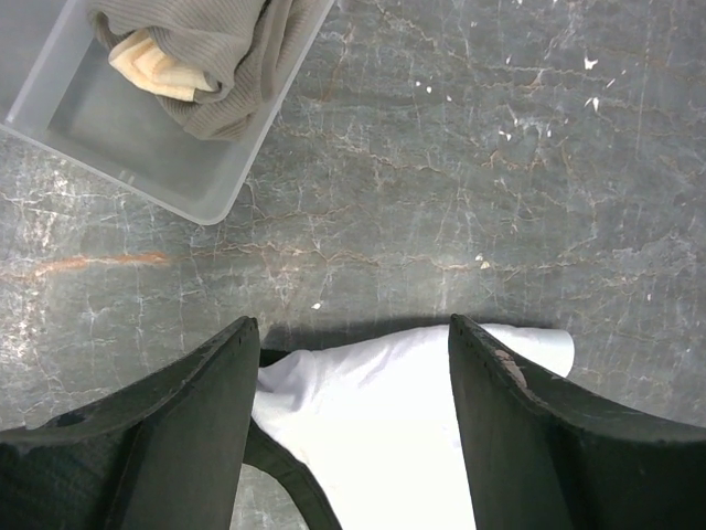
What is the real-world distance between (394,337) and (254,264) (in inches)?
3.45

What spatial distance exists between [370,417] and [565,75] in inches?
9.32

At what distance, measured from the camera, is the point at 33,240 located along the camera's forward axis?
0.204 meters

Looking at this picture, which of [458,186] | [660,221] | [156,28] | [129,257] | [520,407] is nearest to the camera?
[520,407]

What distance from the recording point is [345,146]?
24.8cm

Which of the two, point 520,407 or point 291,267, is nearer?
point 520,407

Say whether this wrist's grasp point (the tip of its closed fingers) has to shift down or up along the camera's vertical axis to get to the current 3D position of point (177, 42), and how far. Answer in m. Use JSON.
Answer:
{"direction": "up", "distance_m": 0.090}

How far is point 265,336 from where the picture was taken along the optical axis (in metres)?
0.252

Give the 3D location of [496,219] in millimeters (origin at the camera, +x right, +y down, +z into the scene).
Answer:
(89, -28, 293)

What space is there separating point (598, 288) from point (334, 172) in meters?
0.217

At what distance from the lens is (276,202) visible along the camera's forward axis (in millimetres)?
240

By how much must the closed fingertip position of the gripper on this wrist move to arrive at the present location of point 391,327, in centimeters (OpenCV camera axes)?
(2.3, 1.8, 13.1)

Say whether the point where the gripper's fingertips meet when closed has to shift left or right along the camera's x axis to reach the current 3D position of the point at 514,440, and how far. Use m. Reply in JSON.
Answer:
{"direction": "right", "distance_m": 0.030}

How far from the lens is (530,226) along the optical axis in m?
0.304

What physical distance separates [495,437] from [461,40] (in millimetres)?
230

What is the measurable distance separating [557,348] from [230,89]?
0.833ft

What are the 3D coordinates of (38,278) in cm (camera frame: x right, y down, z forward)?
(-13.7, 0.6, 20.7)

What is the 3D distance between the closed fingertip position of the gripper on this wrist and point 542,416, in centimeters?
8.2

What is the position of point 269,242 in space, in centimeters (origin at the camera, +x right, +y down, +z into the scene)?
(-4.2, -1.1, 24.3)

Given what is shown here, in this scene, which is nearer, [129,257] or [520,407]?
[520,407]

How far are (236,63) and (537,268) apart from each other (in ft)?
0.751

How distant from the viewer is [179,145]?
218mm

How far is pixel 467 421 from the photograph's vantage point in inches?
4.80

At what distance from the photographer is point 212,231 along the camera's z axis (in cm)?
23.1

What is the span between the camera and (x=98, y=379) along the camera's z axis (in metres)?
0.225

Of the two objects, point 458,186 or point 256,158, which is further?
point 458,186

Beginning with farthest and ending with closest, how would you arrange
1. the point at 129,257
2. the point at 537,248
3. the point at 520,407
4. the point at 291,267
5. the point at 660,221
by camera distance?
1. the point at 660,221
2. the point at 537,248
3. the point at 291,267
4. the point at 129,257
5. the point at 520,407
